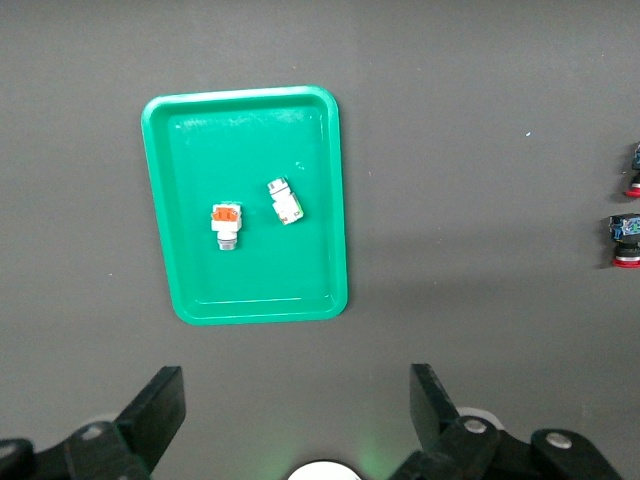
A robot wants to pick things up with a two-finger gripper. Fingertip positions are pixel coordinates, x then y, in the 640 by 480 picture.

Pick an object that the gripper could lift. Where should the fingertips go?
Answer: [[209, 224], [249, 225]]

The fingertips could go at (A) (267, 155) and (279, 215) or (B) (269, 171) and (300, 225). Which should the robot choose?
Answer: B

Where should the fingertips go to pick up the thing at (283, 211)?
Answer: [[269, 206], [302, 191]]

